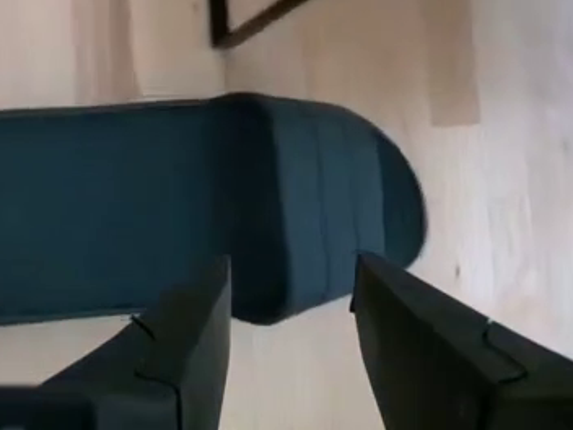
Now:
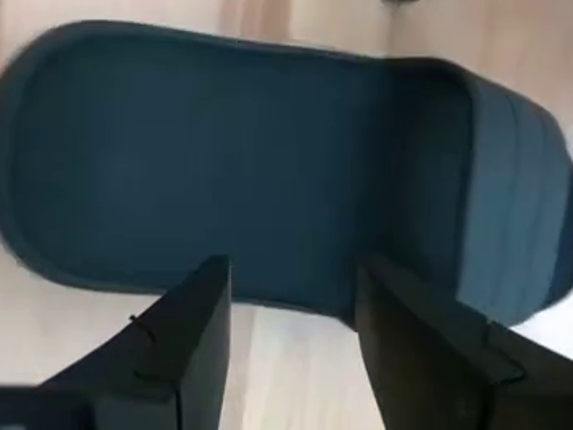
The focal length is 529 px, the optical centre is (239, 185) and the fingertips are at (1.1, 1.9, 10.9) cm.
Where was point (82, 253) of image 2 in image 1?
out of view
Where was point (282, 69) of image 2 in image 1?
[127, 123]
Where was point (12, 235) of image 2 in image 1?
out of view
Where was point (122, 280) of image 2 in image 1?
[33, 312]
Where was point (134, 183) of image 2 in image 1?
[22, 233]
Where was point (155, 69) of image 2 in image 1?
[22, 142]
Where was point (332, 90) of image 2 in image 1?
[172, 133]
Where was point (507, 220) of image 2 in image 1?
[323, 204]
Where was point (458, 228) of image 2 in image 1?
[281, 219]
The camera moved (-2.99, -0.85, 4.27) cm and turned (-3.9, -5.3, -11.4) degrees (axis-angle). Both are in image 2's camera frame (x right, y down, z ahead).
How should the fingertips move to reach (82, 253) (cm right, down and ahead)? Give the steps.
In image 1: out of view, so can't triangulate
Depth by eye ≈ 13.8 cm
Right of the camera = (x - centre x) * depth / focal length = (82 - 239) * 13.8 / 529 = -4.1 cm
Down from the camera = (y - centre y) * depth / focal length = (253 - 185) * 13.8 / 529 = 1.8 cm
Offset = (right, down, depth) - fingertips = (-4.1, 1.8, 13.8) - (1.1, 1.9, 10.9) = (-5.2, -0.1, 2.9) cm
Would closing now pinch that exact spot? no
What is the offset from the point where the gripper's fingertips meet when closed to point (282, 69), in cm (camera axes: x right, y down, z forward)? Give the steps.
In image 1: (127, 123)
Lens distortion: small
With the camera's turn undone = (127, 123) rotated by (3.9, 5.3, 11.4) degrees = (194, 71)
Shift in x = 194 - 282 = -88 px
Pixels from centre = 194 - 239 = -45 px
Depth = (focal length * move right - pixels from centre * move ahead) / shift = (529 * (-2.99) - (-45) * 4.27) / (-88) = (-1581.71 - (-192.15)) / (-88) = -1389.56 / (-88) = 15.8 cm
Right of the camera = (x - centre x) * depth / focal length = (282 - 239) * 15.8 / 529 = 1.3 cm
Down from the camera = (y - centre y) * depth / focal length = (69 - 185) * 15.8 / 529 = -3.5 cm
Offset = (right, down, depth) - fingertips = (1.3, -3.5, 15.8) - (1.1, 1.9, 10.9) = (0.2, -5.4, 4.9) cm
Would closing now pinch that exact spot? no
